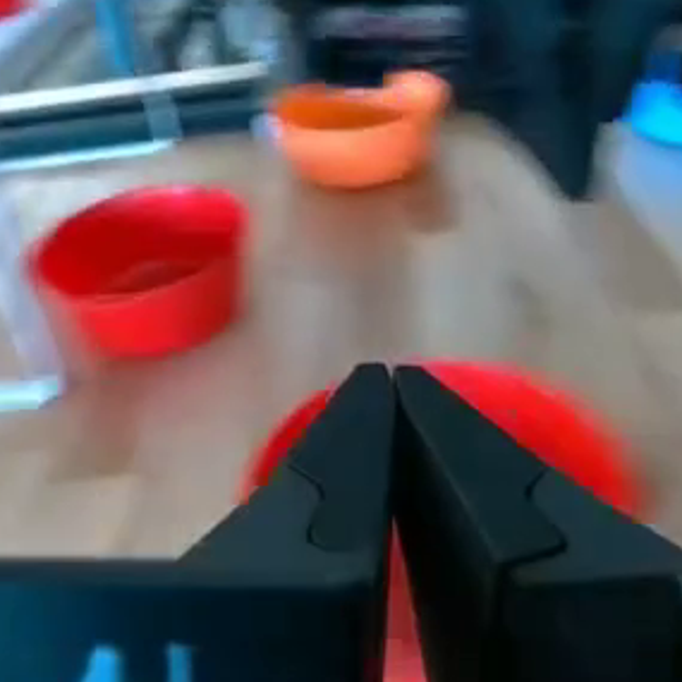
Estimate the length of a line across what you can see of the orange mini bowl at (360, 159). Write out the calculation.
True span ~ 10.0 cm
Opposite edges: (278, 136), (431, 136)
Span in pixels = 431 - 278 = 153 px
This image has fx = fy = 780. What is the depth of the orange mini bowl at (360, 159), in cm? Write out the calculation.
Depth = focal length * true span / span in pixels = 780 * 10.0 / 153 = 51.0 cm
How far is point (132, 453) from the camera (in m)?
0.330
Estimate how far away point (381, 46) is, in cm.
29.7
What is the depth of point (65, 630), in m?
0.035
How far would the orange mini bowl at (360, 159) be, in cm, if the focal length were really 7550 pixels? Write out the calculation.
Depth = focal length * true span / span in pixels = 7550 * 10.0 / 153 = 493.5 cm
